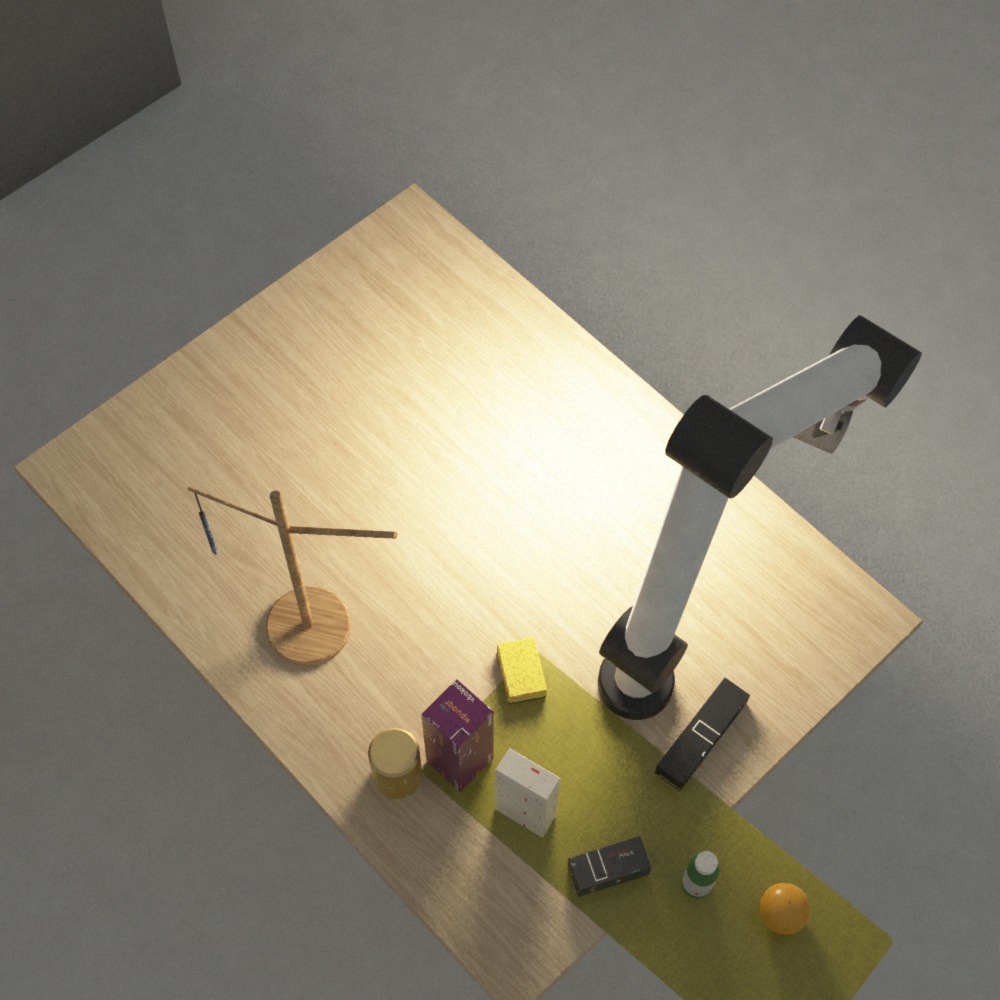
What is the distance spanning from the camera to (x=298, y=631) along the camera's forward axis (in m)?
2.389

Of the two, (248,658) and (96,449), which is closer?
(248,658)

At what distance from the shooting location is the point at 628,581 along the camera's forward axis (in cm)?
245.0

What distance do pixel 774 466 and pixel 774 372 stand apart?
240mm

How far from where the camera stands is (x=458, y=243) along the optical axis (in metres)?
2.770

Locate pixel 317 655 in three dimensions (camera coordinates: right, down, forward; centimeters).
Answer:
(-28.2, 24.0, 237.0)

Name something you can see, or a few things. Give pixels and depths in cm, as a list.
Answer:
- bottle [700, 875]: 212.6 cm

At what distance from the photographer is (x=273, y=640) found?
7.815 feet

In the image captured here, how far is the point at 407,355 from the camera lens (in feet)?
8.705

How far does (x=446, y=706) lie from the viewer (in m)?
2.133

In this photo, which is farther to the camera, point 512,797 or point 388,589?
point 388,589

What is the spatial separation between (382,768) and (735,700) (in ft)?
1.787

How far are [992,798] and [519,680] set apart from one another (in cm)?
113.0

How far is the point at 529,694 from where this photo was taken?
2.328m

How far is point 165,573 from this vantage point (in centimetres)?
245.1

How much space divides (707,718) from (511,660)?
0.309m

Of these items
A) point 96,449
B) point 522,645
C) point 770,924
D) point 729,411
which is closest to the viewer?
point 729,411

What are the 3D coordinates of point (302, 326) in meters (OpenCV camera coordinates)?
(-0.345, -0.303, 2.681)
